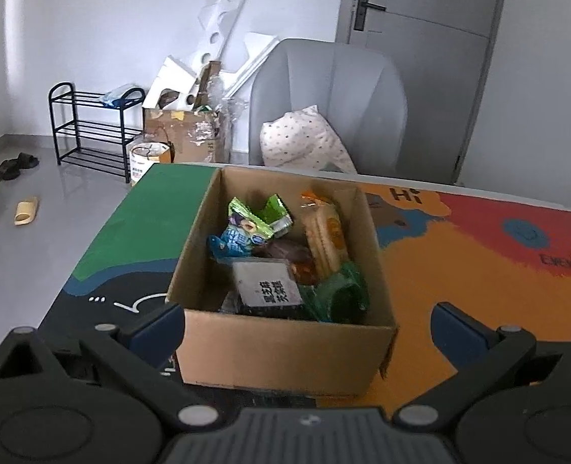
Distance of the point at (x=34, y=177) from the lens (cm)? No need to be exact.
193 centimeters
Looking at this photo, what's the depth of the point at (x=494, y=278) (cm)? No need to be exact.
44 centimeters
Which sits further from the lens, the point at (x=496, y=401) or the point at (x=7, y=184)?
the point at (x=7, y=184)
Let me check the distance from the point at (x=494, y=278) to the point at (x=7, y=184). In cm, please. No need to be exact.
246 centimeters
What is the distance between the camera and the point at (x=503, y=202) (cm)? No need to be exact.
63 centimeters
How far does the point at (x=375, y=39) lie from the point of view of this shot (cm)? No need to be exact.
175 centimeters
